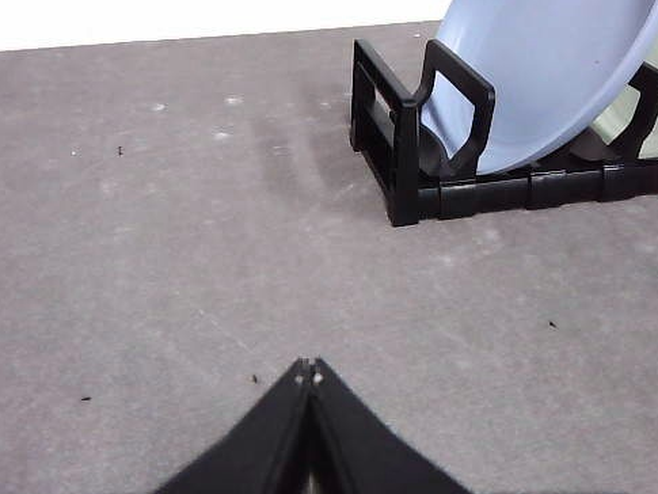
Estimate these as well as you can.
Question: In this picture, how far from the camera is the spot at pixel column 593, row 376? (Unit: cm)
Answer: 27.3 centimeters

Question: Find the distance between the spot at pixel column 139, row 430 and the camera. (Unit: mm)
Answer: 246 millimeters

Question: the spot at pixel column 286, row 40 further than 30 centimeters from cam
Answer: yes

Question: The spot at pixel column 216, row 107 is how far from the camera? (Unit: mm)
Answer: 525 millimeters

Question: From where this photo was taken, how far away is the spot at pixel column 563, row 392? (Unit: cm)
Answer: 26.5 centimeters

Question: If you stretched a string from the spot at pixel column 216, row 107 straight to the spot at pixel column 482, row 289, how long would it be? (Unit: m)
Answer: 0.303 meters

